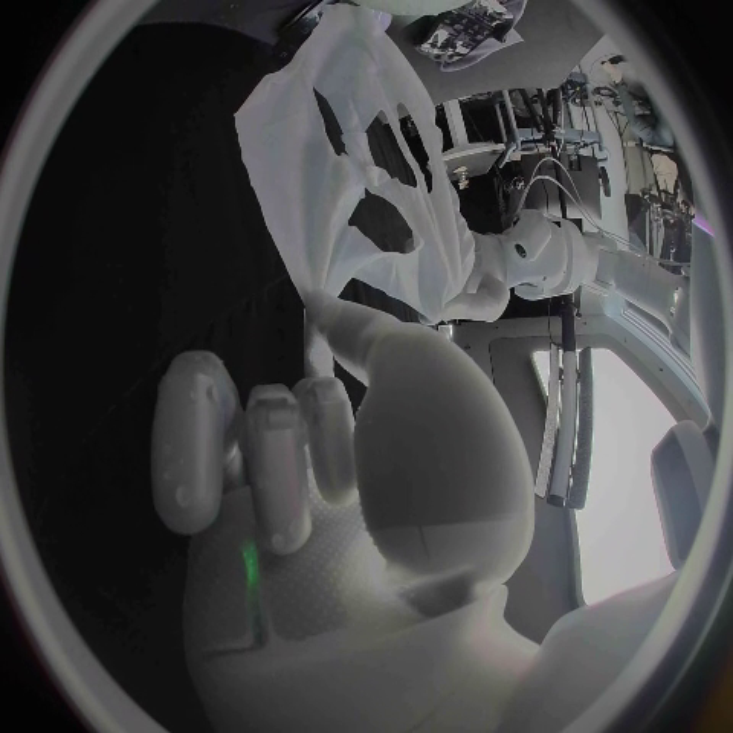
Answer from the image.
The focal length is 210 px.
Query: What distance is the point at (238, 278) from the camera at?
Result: Approx. 43.1 centimeters
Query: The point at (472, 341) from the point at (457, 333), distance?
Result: Approx. 26.0 centimeters
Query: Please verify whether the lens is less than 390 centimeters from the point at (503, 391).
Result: Yes
